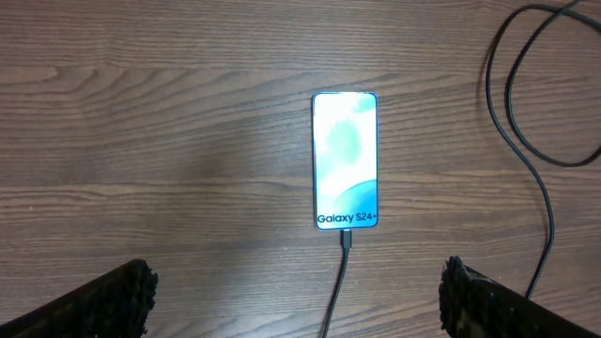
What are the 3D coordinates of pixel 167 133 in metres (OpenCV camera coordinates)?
(-0.146, -0.039, 0.332)

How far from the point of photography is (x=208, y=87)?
1.099 ft

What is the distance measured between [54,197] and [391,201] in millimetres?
375

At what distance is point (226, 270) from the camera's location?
350 mm

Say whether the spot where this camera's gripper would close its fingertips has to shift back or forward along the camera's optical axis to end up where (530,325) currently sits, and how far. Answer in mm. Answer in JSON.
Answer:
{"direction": "back", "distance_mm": 33}

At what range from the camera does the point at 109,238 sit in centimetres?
33.1

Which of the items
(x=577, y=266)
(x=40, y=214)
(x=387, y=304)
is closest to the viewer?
(x=40, y=214)

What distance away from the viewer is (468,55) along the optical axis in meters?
0.373

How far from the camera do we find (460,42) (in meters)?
0.371

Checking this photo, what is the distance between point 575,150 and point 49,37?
640 mm

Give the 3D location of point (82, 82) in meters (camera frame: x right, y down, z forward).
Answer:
(-0.231, -0.092, 0.318)

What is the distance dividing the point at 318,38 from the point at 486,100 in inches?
8.44

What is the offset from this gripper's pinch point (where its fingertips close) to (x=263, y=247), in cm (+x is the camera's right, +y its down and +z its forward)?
(-4.3, 5.7, 25.9)

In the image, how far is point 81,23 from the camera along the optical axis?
0.314 meters

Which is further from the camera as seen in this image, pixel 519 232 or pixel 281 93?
pixel 519 232

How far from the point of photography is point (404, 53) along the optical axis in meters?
0.362

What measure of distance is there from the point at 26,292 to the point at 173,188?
0.617 ft

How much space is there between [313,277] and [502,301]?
311mm

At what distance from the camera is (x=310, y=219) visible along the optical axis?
1.179 ft

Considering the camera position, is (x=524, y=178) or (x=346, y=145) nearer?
(x=346, y=145)

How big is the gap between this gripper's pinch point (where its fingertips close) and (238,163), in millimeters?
262

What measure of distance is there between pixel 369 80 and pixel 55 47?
1.109 ft

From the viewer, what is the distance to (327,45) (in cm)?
34.9

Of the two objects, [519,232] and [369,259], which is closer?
[369,259]

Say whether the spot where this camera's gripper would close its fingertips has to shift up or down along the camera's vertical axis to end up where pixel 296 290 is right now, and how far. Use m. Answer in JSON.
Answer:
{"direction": "down", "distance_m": 0.110}

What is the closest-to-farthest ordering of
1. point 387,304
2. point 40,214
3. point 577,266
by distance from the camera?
1. point 40,214
2. point 387,304
3. point 577,266

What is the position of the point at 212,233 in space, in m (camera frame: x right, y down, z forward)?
(-0.101, 0.072, 0.345)
